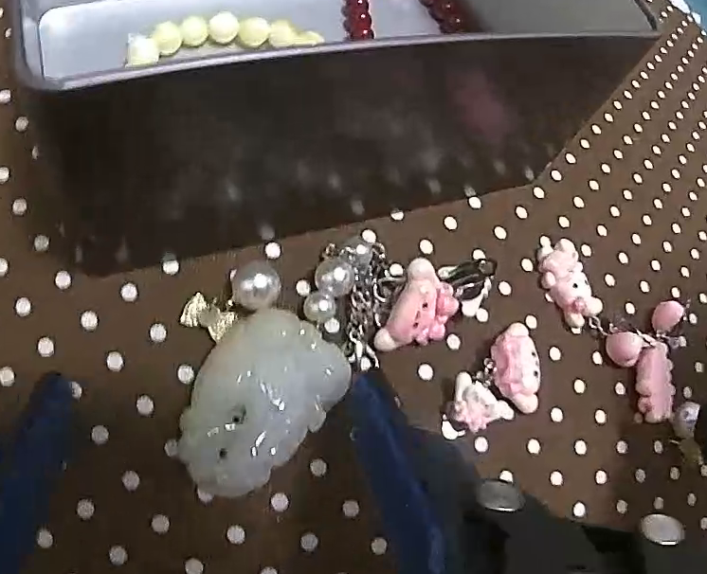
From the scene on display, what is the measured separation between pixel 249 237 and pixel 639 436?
0.129 meters

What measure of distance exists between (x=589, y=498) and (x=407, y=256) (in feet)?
0.284

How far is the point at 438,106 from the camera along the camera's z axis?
0.116m

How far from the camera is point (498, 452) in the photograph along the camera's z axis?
0.145 m

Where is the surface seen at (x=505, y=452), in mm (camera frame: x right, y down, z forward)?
(41, 43, 146)

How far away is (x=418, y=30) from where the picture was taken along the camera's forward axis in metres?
0.193

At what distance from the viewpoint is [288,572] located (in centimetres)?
12.0

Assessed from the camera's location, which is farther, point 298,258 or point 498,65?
point 298,258

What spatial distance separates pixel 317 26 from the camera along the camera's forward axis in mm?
179

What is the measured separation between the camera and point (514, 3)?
0.550 ft

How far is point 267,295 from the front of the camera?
135 millimetres

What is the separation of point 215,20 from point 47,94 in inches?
3.99

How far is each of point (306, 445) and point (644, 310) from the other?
121mm

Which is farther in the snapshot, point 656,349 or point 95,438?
point 656,349

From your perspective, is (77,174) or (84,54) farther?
(84,54)

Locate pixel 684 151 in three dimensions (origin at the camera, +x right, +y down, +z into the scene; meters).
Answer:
(0.146, -0.053, 0.220)

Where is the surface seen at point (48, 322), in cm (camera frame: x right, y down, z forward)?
(-7.0, 0.9, 12.3)

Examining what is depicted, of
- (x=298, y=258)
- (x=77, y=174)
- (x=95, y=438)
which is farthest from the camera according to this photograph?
(x=298, y=258)

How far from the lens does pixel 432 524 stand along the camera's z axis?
0.267 ft

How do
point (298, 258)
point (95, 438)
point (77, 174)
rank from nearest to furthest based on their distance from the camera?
point (77, 174) → point (95, 438) → point (298, 258)

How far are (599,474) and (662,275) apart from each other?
0.075m

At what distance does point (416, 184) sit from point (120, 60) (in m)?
0.092

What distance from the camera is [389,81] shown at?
0.329ft
